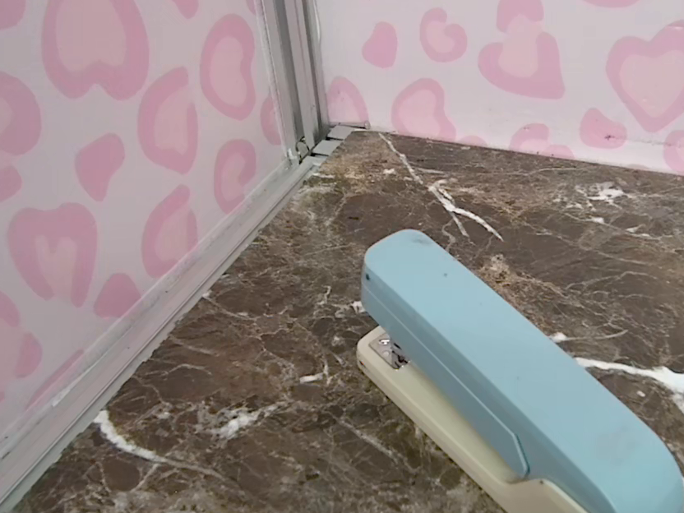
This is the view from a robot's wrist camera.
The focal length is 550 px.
Tell me how far into the scene the point at (153, 500) sits, measured from the camera.
(A) 33.1 cm
(B) 23.5 cm

(B) 23.5 cm

Tell me how far into the scene the point at (667, 132) sits, measured from the camera.
(A) 141.9 cm
(B) 40.3 cm
(C) 61.3 cm
(D) 93.3 cm

(B) 40.3 cm

Tell me how far into the scene the point at (391, 84) sits, measured from the camera.
(A) 185.0 cm
(B) 95.5 cm
(C) 49.3 cm

(C) 49.3 cm

